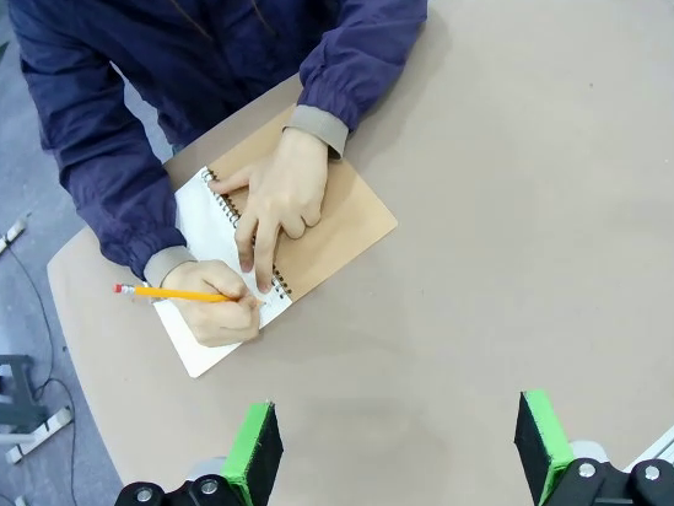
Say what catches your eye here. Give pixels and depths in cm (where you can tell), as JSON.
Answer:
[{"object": "yellow pencil", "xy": [167, 292]}, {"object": "brown cover", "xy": [339, 226], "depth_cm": 47.4}]

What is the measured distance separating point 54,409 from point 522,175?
1853 mm

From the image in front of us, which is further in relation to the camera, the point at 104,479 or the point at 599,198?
the point at 104,479

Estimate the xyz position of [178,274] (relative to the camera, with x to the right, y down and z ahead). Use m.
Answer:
(-0.160, 0.021, 0.430)

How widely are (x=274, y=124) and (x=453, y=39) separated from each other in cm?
25.3

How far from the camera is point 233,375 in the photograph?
456mm

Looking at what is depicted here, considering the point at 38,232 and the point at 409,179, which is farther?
the point at 38,232

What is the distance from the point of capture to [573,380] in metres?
0.379

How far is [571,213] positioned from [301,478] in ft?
1.291

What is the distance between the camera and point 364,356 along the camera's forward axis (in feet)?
1.418

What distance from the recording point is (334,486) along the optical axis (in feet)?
1.319

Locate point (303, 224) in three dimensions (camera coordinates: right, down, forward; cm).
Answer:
(-3.5, -3.0, 46.2)

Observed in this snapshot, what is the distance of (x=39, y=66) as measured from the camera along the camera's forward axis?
15.98 inches

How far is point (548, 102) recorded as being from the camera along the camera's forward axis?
1.516 ft

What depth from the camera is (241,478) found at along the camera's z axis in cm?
9.6

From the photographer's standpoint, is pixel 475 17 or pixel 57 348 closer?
pixel 475 17

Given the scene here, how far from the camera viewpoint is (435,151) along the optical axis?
1.559 ft

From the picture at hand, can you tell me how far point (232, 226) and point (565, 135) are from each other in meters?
0.394
